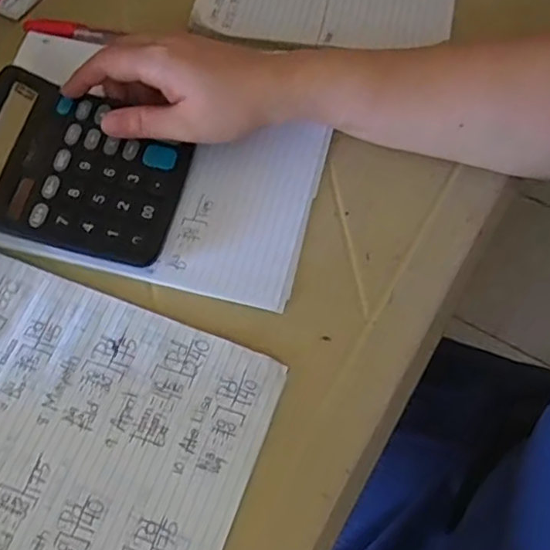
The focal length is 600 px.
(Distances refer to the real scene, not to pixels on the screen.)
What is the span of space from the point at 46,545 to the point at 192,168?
9.77 inches

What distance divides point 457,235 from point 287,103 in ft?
0.464

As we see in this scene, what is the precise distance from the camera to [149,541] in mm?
328

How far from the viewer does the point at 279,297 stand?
1.261 feet

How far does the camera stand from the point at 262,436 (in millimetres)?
351

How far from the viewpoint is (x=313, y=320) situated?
1.247ft

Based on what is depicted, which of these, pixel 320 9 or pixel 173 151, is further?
pixel 320 9

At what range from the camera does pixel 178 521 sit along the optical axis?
332mm

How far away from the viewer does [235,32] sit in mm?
464

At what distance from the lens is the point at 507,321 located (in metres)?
1.099

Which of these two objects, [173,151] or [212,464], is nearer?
[212,464]

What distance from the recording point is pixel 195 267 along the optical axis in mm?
393

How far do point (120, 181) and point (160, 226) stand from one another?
0.042m

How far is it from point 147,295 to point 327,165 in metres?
0.154

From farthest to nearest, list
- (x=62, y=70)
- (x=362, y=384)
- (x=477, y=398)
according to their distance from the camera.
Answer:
(x=477, y=398)
(x=62, y=70)
(x=362, y=384)

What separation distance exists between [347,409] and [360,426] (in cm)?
1.2

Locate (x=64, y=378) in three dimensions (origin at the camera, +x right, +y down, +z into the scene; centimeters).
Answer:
(-13.0, 6.4, 36.1)

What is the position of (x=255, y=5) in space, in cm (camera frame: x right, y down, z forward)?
(-1.7, -21.6, 47.2)

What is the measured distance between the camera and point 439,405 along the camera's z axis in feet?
1.655

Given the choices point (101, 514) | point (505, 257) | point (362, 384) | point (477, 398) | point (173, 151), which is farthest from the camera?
point (505, 257)

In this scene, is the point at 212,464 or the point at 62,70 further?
the point at 62,70

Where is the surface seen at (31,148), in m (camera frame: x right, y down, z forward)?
(-0.166, -0.086, 0.392)

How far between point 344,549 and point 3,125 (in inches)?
15.84
